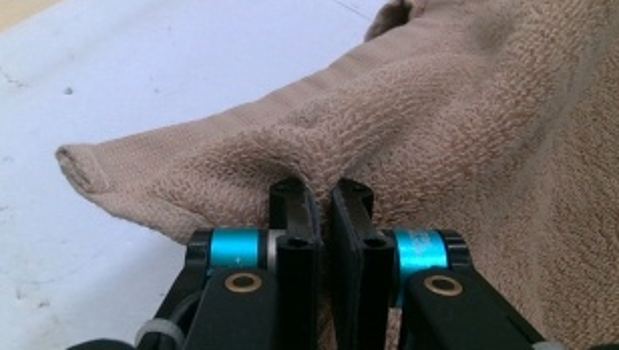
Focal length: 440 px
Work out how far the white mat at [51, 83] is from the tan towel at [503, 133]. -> around 27.9 cm
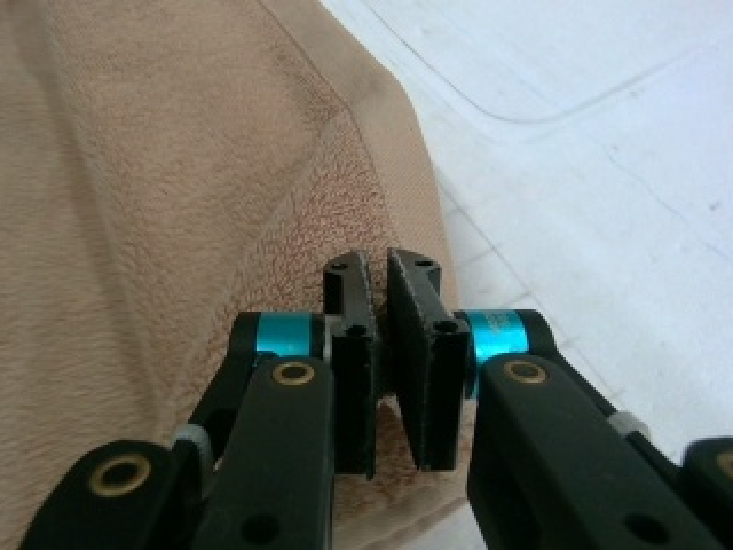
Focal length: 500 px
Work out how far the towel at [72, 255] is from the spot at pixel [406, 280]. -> around 15.3 cm
